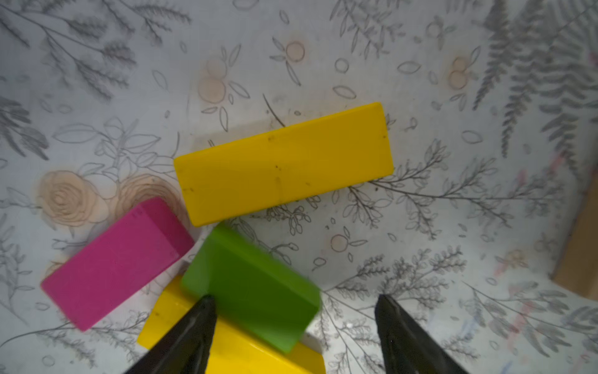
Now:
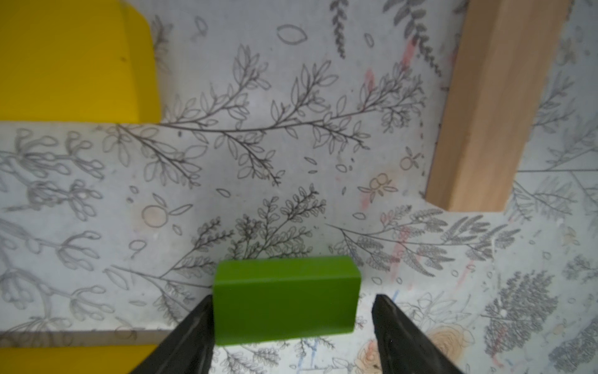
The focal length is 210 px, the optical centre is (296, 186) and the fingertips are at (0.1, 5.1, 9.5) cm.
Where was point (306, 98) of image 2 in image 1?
[471, 180]
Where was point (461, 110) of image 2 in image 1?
out of view
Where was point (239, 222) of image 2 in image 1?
[395, 263]
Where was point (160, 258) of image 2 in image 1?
[330, 276]
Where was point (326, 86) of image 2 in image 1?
[488, 175]
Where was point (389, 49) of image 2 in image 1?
[541, 156]
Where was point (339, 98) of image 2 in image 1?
[495, 185]
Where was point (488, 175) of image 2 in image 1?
out of view
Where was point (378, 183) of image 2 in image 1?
[512, 257]
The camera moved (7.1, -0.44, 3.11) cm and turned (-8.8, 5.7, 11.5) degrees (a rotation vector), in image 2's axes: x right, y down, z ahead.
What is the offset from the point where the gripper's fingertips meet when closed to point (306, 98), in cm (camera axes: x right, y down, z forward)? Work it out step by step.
In image 1: (471, 180)
Lens distortion: small
Without the rotation = (471, 180) rotated by (8.8, -5.7, -11.5) degrees = (435, 118)
Shift in x = 435 - 306 = 129 px
Pixels from centre = 435 - 296 = 139 px
Depth = (focal length * move right - pixels from centre * move ahead) / shift = (210 * 7.1 - 139 * 3.11) / 129 = (1491 - 432.29) / 129 = 1058.71 / 129 = 8.2 cm
Right of the camera ≈ 0.4 cm
Down from the camera ≈ -3.2 cm
Offset = (right, down, depth) - fingertips = (0.4, -3.2, 8.2) - (0.1, 5.1, 9.5) = (0.3, -8.3, -1.3) cm
Between the fingers? no
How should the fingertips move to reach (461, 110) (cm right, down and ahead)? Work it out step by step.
In image 1: out of view, so can't triangulate
Estimated depth ≈ 8.2 cm
Right of the camera ≈ 6.5 cm
Down from the camera ≈ -2.8 cm
Offset = (right, down, depth) - fingertips = (6.5, -2.8, 8.2) - (0.1, 5.1, 9.5) = (6.4, -7.9, -1.3) cm
Between the fingers? no
